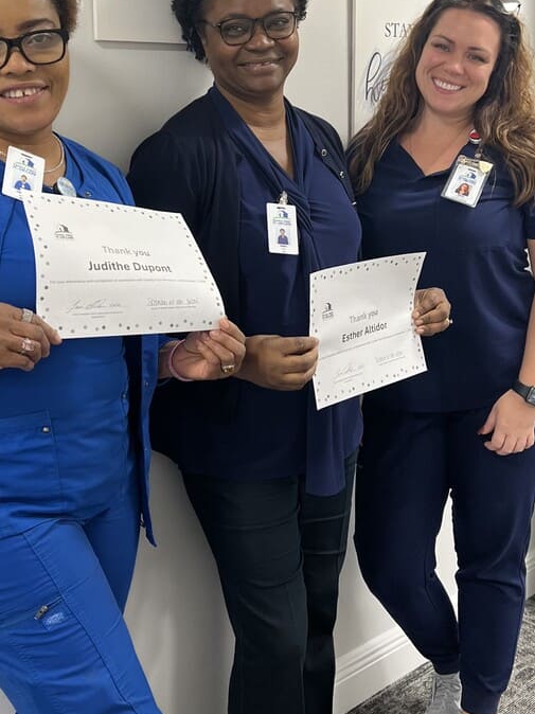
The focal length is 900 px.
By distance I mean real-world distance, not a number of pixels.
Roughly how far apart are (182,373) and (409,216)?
65cm

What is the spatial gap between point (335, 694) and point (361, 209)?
1.23 meters

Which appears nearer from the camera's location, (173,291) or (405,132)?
(173,291)

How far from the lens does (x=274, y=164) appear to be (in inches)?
62.8

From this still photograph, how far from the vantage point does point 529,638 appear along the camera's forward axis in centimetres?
271

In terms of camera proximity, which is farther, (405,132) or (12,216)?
(405,132)

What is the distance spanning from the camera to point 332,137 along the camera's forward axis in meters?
1.81

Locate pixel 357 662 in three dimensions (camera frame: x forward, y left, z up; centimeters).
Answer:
(240, -23, -77)

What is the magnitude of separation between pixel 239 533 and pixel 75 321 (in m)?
0.62

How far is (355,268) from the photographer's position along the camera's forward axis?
1.60 meters

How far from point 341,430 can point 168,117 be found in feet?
2.25

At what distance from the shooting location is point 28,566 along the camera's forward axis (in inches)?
49.1

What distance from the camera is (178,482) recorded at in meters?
1.89

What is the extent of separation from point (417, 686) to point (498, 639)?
48 cm

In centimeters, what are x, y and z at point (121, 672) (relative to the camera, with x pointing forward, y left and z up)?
(132, 21, -44)

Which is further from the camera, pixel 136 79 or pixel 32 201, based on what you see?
pixel 136 79

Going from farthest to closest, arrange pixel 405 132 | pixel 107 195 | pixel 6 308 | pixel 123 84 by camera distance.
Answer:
pixel 405 132 → pixel 123 84 → pixel 107 195 → pixel 6 308

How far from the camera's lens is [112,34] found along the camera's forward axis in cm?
158

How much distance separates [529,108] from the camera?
1.89 metres

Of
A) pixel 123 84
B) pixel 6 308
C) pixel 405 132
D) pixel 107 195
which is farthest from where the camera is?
pixel 405 132

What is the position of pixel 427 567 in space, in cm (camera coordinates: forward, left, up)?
(212, -36, -47)

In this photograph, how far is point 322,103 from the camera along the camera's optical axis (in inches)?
79.5

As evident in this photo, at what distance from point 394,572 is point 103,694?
950 mm
